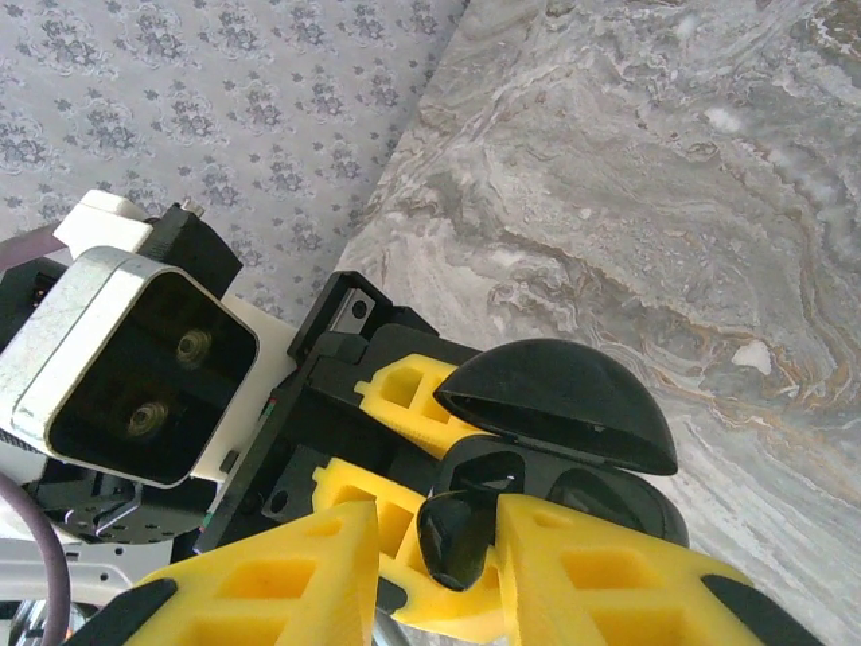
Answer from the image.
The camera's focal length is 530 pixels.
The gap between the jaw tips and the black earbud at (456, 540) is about 0.2 inches.
